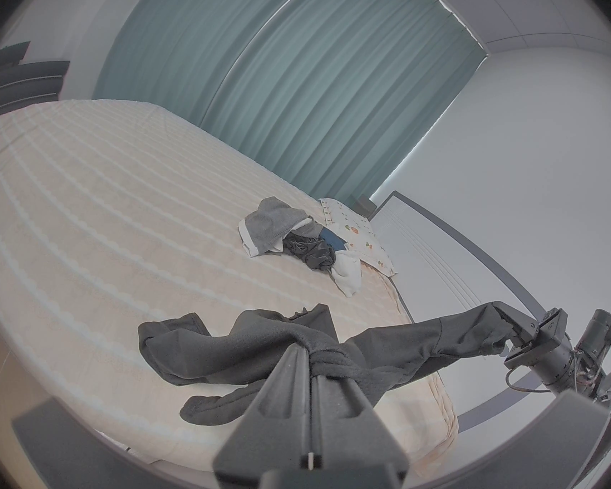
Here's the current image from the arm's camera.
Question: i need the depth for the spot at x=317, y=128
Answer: 144 centimetres

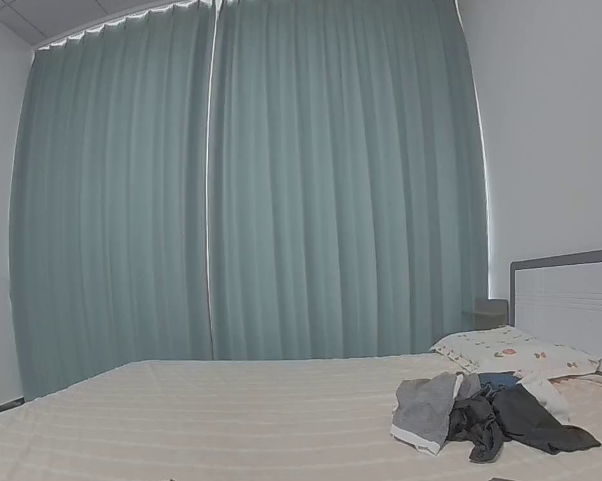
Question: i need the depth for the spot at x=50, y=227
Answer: 214 centimetres

